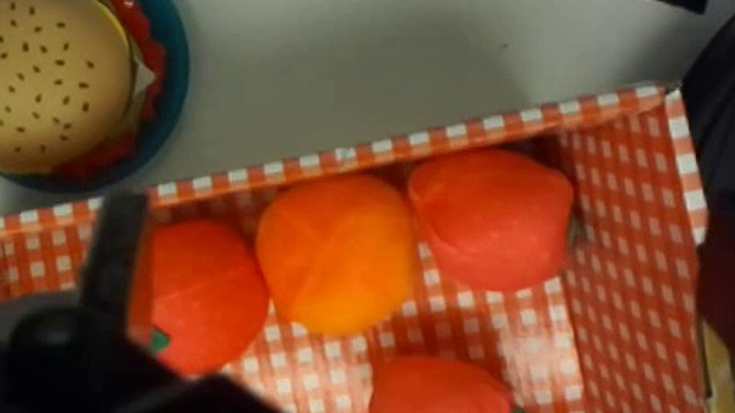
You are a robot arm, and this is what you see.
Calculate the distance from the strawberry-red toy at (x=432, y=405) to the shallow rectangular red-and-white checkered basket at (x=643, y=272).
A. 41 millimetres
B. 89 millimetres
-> B. 89 millimetres
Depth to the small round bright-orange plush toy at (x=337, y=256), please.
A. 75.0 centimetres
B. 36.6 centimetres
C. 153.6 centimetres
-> B. 36.6 centimetres
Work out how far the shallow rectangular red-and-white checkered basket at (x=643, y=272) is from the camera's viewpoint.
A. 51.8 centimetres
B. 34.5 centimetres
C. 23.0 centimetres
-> B. 34.5 centimetres
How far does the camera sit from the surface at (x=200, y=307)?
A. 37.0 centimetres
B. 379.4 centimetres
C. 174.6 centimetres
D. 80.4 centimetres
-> A. 37.0 centimetres
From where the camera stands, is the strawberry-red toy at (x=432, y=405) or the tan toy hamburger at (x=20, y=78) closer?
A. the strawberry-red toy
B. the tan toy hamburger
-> B. the tan toy hamburger
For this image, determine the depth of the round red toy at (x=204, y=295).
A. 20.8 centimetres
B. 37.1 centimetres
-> B. 37.1 centimetres
